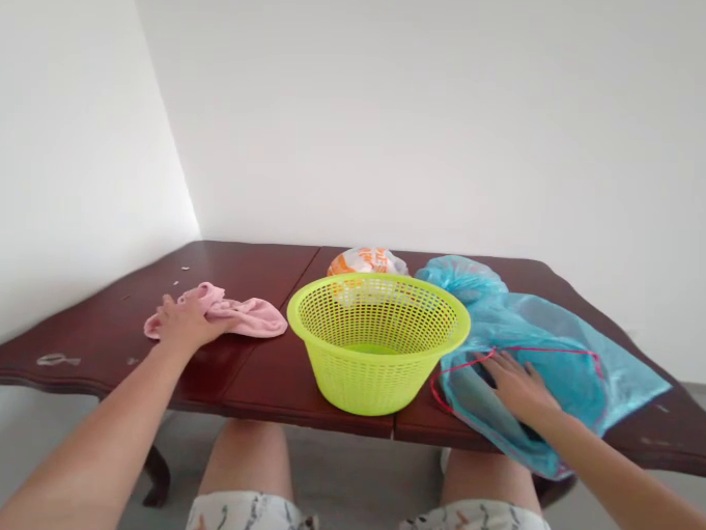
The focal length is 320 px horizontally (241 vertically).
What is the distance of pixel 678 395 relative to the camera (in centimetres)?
59.9

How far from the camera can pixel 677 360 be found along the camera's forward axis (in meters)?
1.312

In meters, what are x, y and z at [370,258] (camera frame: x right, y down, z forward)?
(0.042, -0.023, 0.835)

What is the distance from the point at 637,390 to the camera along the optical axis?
576 millimetres

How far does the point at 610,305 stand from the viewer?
1327 millimetres

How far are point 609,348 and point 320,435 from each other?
3.560 ft

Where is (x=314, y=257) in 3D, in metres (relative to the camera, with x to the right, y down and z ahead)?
(-0.147, -0.039, 1.215)

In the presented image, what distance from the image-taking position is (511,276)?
110.5 centimetres

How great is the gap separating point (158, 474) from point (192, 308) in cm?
83.0

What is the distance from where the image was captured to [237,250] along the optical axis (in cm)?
125.2

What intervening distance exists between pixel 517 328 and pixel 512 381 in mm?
121

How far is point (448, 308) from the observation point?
19.26 inches

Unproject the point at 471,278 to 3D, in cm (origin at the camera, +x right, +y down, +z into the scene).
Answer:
(28.7, 4.5, 80.0)

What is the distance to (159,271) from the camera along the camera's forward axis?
1.040m

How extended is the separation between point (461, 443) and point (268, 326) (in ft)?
1.471

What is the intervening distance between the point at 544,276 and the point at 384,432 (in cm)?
88.6

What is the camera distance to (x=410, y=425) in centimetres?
51.4

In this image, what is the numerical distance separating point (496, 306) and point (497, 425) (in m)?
0.302
